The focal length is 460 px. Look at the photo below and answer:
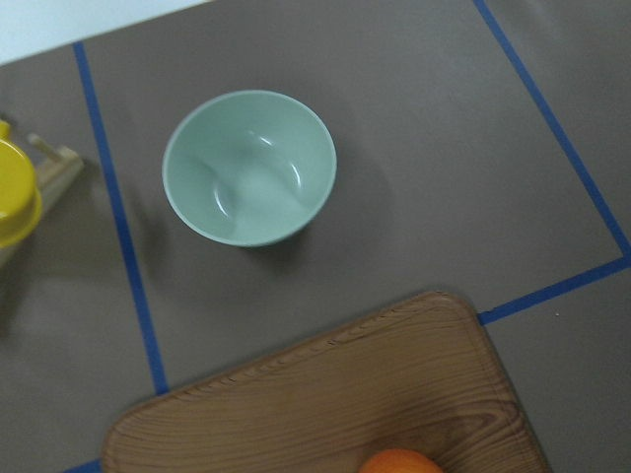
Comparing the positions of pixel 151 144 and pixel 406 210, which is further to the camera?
pixel 151 144

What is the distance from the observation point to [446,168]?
0.441 m

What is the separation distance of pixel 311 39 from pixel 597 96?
0.987 ft

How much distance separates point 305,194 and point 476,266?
16.7 cm

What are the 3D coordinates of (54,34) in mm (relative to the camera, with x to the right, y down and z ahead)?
(-288, -226, 503)

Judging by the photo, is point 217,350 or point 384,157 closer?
point 217,350

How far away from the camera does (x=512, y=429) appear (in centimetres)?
35.9

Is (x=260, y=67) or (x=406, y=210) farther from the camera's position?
(x=260, y=67)

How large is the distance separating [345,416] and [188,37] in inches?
16.55

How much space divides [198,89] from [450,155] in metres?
0.267

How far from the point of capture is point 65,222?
1.436 feet

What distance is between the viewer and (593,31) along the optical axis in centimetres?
48.5

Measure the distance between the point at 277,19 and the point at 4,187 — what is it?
328 millimetres

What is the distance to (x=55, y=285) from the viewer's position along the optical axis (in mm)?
418

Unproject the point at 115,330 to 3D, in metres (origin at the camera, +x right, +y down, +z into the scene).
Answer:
(-0.177, 0.081, 0.405)

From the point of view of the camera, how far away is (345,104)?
18.45 inches

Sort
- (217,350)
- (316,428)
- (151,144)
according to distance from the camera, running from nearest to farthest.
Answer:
(316,428)
(217,350)
(151,144)

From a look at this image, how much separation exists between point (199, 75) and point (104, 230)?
19.0 centimetres

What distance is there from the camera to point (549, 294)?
39.7cm

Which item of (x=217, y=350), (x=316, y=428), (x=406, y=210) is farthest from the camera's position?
(x=406, y=210)

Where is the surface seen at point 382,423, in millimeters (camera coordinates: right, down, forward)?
(52, 146, 364)

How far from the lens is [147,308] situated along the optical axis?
40.9 cm

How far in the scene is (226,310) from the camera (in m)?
0.408
